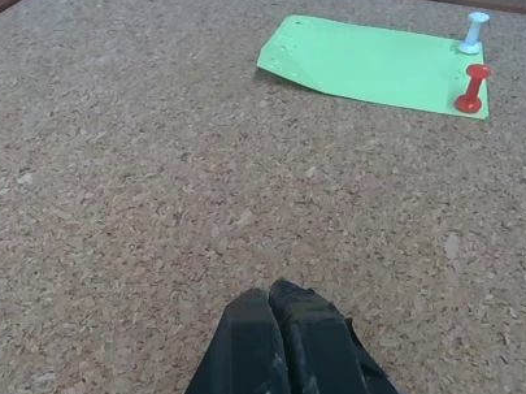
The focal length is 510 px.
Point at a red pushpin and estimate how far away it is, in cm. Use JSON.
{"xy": [468, 102], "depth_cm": 15.6}
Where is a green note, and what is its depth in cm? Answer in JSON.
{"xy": [392, 68], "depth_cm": 17.7}
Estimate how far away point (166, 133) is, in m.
0.152
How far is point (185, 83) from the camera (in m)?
0.171
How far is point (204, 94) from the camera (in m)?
0.167
